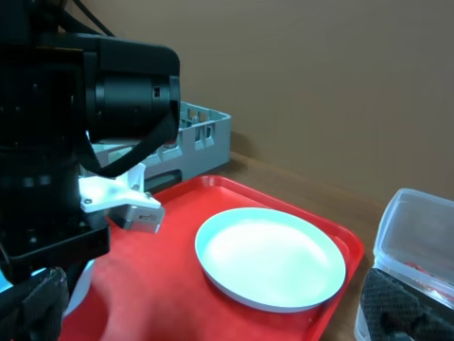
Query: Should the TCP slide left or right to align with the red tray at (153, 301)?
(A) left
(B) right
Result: A
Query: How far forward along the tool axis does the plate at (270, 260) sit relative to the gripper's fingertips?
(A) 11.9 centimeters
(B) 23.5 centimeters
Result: B
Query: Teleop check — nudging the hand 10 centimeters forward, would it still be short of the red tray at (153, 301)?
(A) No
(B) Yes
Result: B
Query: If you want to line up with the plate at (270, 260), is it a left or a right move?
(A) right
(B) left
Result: A
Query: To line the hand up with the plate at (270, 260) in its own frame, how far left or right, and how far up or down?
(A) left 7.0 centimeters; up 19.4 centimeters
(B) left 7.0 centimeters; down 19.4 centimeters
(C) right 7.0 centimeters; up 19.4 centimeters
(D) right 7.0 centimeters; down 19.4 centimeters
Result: D
